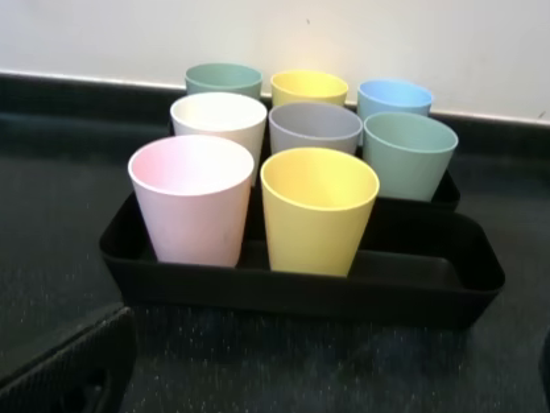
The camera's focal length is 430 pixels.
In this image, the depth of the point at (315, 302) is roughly 274mm.
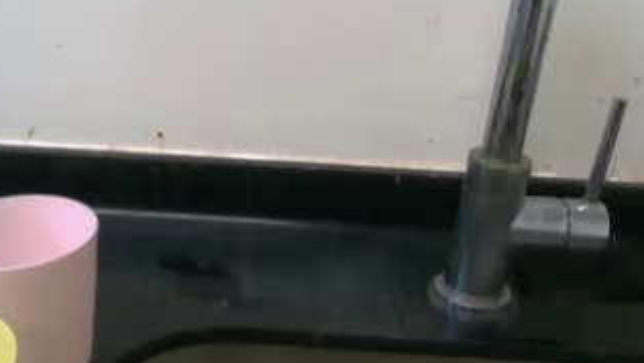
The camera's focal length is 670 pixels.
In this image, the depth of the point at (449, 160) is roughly 516mm.
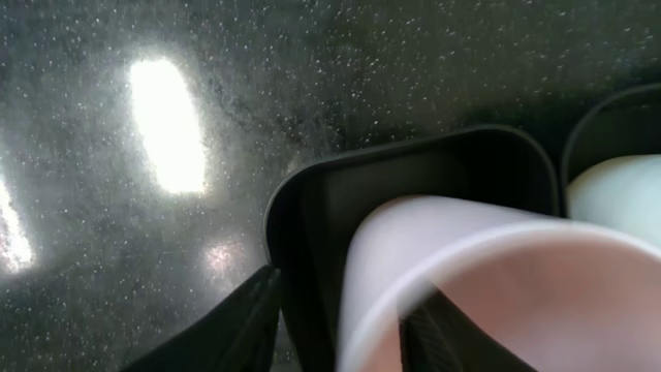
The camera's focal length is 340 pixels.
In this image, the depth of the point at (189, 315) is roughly 146mm.
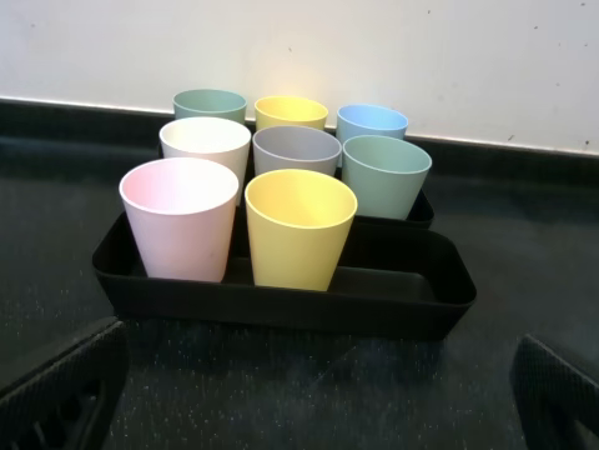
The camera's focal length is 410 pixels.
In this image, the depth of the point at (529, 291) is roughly 349mm.
